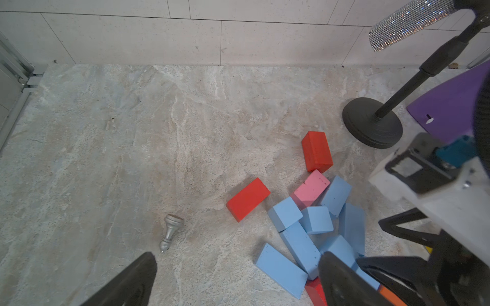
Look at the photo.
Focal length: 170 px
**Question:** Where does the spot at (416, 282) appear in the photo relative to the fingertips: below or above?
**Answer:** The spot at (416, 282) appears below the fingertips in the photo.

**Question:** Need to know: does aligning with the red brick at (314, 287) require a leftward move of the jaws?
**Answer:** no

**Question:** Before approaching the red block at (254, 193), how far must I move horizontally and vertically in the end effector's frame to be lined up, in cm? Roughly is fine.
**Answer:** In the gripper frame, pointing the fingers straight at the red block at (254, 193) calls for a shift of 2 cm to the right and 6 cm down.

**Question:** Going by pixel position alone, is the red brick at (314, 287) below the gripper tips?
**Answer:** Yes.

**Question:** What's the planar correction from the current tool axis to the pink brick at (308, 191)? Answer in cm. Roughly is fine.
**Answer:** Go 10 cm to the right and 6 cm down.

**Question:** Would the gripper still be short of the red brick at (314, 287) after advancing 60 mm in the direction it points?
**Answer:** no

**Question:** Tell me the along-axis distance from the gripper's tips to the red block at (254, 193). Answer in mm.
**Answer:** The red block at (254, 193) is 131 mm ahead.

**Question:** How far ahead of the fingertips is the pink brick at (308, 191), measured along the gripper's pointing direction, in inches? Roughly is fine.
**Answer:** Around 6 in forward.

